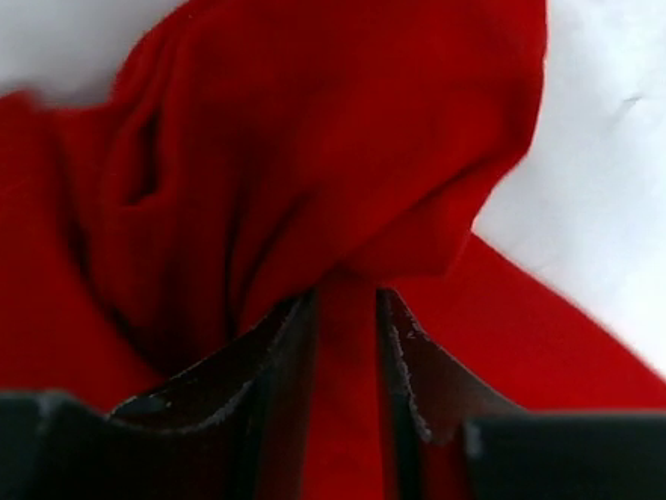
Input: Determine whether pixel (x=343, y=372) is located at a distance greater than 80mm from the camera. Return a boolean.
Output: True
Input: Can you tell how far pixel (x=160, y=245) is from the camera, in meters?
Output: About 0.131m
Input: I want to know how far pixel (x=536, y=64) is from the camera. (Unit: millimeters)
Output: About 146mm
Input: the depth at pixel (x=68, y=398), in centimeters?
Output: About 3.6cm
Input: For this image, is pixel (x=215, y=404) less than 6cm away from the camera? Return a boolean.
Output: False
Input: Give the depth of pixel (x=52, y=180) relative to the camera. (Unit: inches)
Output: About 4.8in
